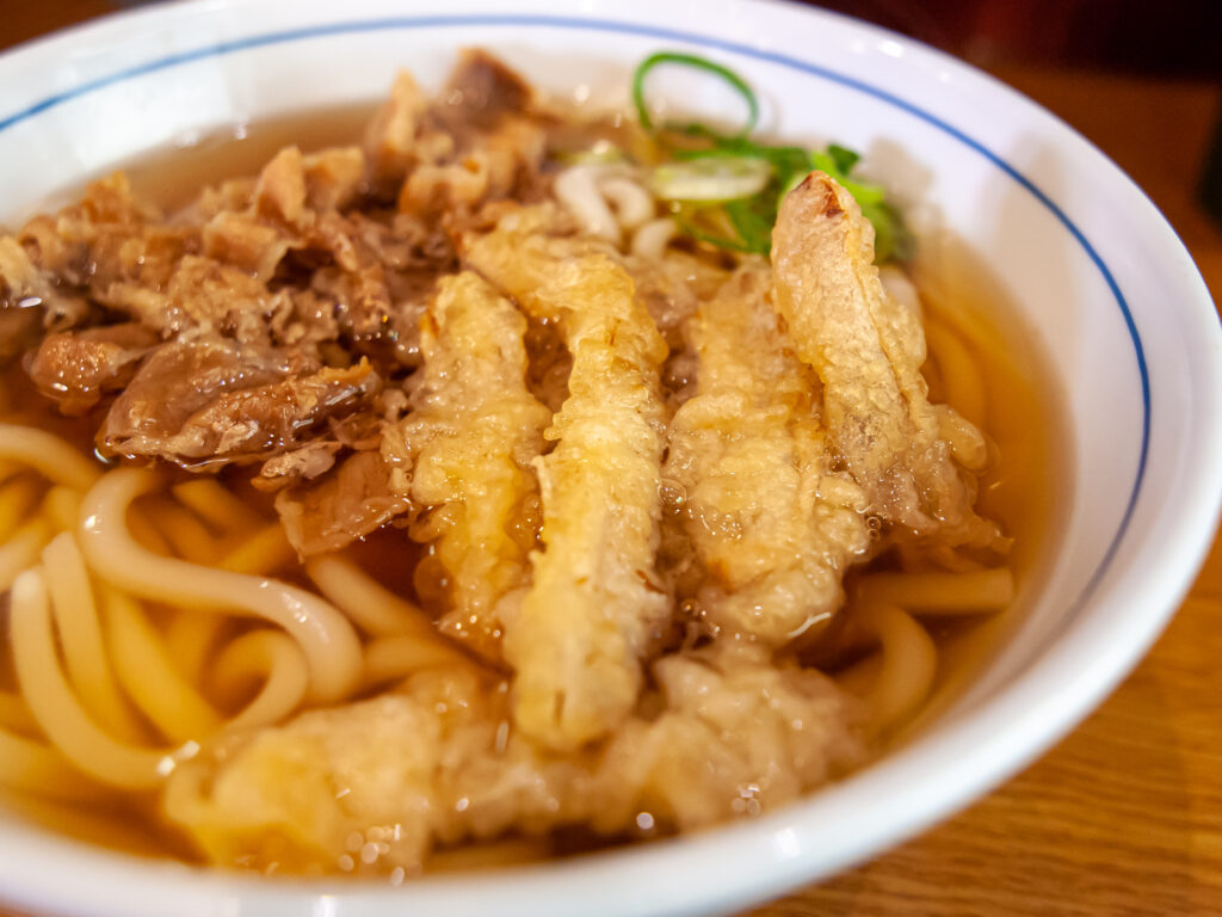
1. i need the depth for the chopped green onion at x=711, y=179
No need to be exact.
Approx. 10 inches.
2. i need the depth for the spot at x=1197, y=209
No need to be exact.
Approx. 11 inches.
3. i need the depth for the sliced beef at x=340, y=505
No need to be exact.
Approx. 7 inches.
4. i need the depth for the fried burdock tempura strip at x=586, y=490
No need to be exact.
Approx. 7 inches.
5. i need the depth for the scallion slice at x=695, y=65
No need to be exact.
Approx. 10 inches.
